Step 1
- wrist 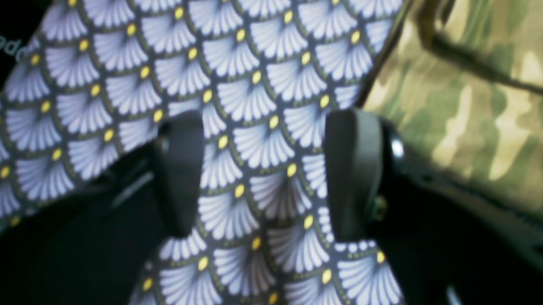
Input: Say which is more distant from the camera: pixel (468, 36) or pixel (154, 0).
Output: pixel (154, 0)
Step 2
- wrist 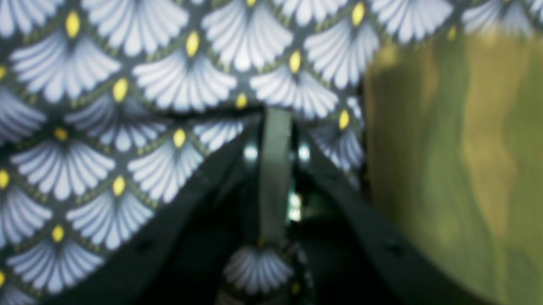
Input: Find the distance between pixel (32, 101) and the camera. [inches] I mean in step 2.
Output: 3.8 inches
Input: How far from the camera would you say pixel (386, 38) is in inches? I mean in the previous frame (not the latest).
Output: 6.7 inches
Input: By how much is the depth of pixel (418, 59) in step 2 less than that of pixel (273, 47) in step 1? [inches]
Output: 2.8 inches
